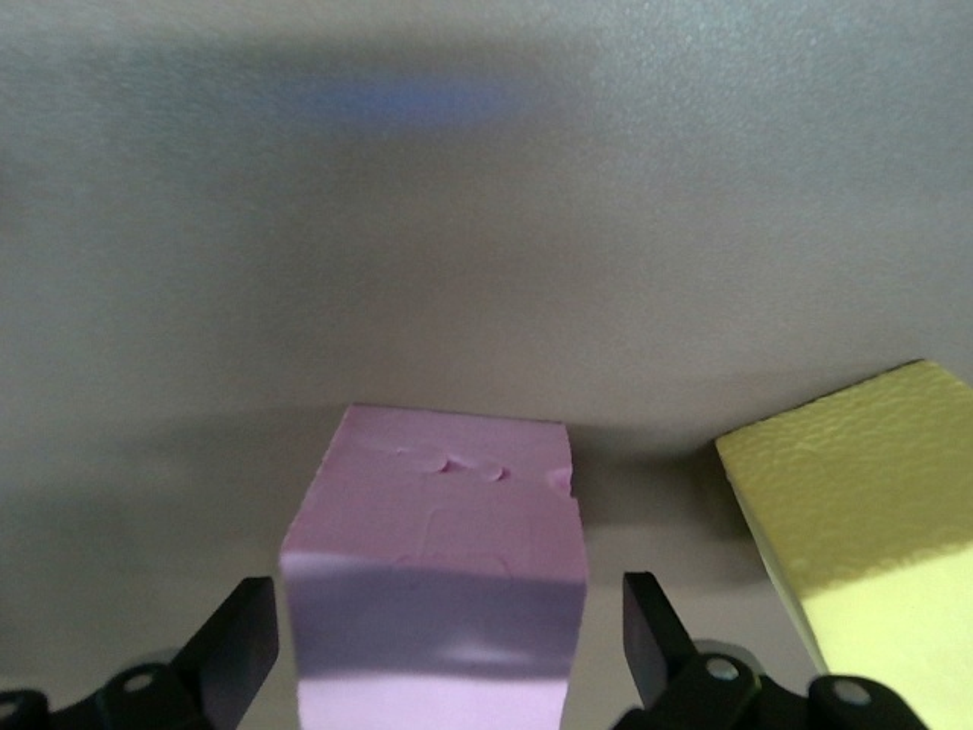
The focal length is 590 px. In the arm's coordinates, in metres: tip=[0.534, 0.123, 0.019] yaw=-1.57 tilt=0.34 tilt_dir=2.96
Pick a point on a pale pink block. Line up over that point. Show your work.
Pale pink block: at (443, 549)
Where the gripper would land: (451, 581)
Offset right in the image ≈ 0.003 m
Offset up in the image ≈ 0.037 m
Image right, in the arm's axes = (cos(yaw), sin(yaw)) = (cos(-1.57), sin(-1.57)) = (0.001, -1.000)
Image up, in the arm's axes = (-sin(yaw), cos(yaw)) = (1.000, 0.001)
Move = offset right * image right + offset up * image up = 0.003 * (0.001, -1.000) + 0.037 * (1.000, 0.001) = (0.037, -0.003) m
Goal = tip + move = (0.534, 0.123) + (0.037, -0.003) = (0.571, 0.120) m
Length of the move = sqrt(0.037^2 + (-0.003)^2) = 0.037 m
Lined up before the move (within 0.02 m)? 0.037 >= 0.02, so no
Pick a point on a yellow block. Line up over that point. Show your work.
Yellow block: at (867, 533)
Where the gripper would land: (451, 581)
Offset right in the image ≈ 0.094 m
Offset up in the image ≈ 0.037 m
Image right, in the arm's axes = (cos(yaw), sin(yaw)) = (cos(-1.57), sin(-1.57)) = (0.001, -1.000)
Image up, in the arm's axes = (-sin(yaw), cos(yaw)) = (1.000, 0.001)
Move = offset right * image right + offset up * image up = 0.094 * (0.001, -1.000) + 0.037 * (1.000, 0.001) = (0.037, -0.094) m
Goal = tip + move = (0.534, 0.123) + (0.037, -0.094) = (0.571, 0.029) m
Length of the move = sqrt(0.037^2 + (-0.094)^2) = 0.101 m
Lined up before the move (within 0.02 m)? 0.101 >= 0.02, so no
